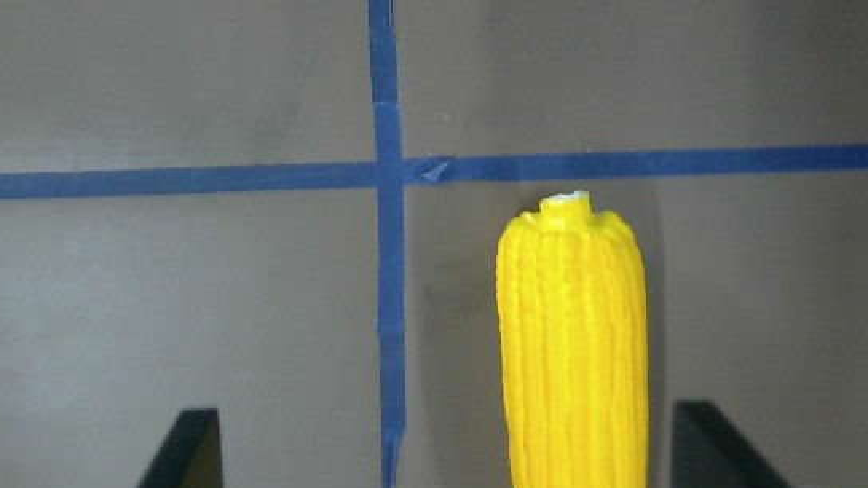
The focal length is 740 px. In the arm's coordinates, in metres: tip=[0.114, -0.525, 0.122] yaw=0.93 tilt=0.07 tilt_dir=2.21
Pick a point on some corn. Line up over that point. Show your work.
Corn: at (568, 260)
Where the gripper would land: (414, 294)
Error right in the image ~ 0.049 m
Error up in the image ~ 0.020 m
Image right, in the arm's axes = (cos(yaw), sin(yaw)) = (cos(0.93), sin(0.93)) = (0.598, 0.802)
Image up, in the arm's axes = (-sin(yaw), cos(yaw)) = (-0.802, 0.598)
Move = error right * image right + error up * image up = 0.049 * (0.598, 0.802) + 0.020 * (-0.802, 0.598) = (0.013, 0.051) m
Goal = tip + move = (0.114, -0.525) + (0.013, 0.051) = (0.127, -0.474) m
Distance to move = sqrt(0.013**2 + 0.051**2) = 0.053 m
Lined up already (within 0.02 m)? 0.053 >= 0.02, so no
